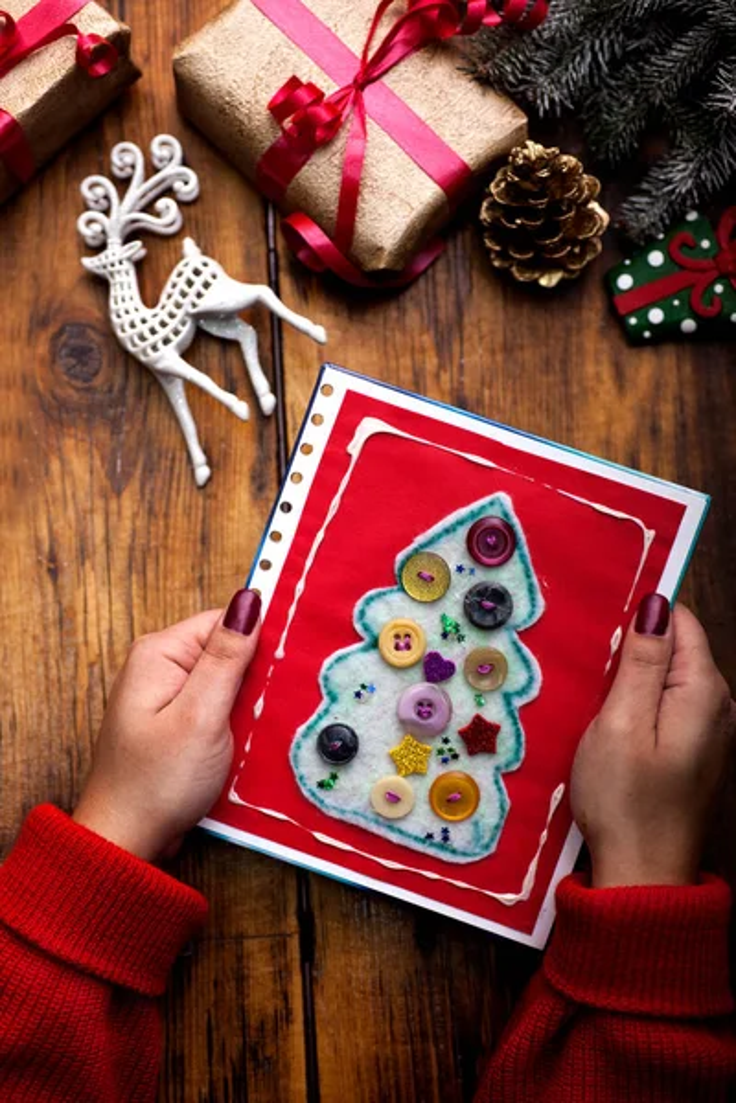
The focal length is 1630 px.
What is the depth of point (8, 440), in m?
0.70
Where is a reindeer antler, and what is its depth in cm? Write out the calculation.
Pixel: (138, 193)
Edge pixels: (81, 234), (183, 159)
Apparent size = √((183 - 81)² + (234 - 159)²) = 127 px
Physical size ≈ 5.4 cm
Depth = focal length · physical size / apparent size = 1630 · 5.4 / 127 = 69.3 cm
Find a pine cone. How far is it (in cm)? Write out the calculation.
Pixel: (543, 216)
Edge pixels: (534, 142), (549, 285)
Apparent size = √((549 - 534)² + (285 - 142)²) = 144 px
Physical size ≈ 6.0 cm
Depth = focal length · physical size / apparent size = 1630 · 6.0 / 144 = 67.9 cm
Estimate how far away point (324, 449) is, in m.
0.69
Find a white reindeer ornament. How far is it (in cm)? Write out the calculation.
Pixel: (181, 289)
Edge pixels: (115, 149), (210, 473)
Apparent size = √((210 - 115)² + (473 - 149)²) = 338 px
Physical size ≈ 14.2 cm
Depth = focal length · physical size / apparent size = 1630 · 14.2 / 338 = 68.5 cm
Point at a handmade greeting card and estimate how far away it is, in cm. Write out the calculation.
Pixel: (437, 648)
Edge pixels: (381, 890), (486, 421)
Apparent size = √((486 - 381)² + (890 - 421)²) = 481 px
Physical size ≈ 20.1 cm
Depth = focal length · physical size / apparent size = 1630 · 20.1 / 481 = 68.1 cm
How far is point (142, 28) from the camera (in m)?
0.71
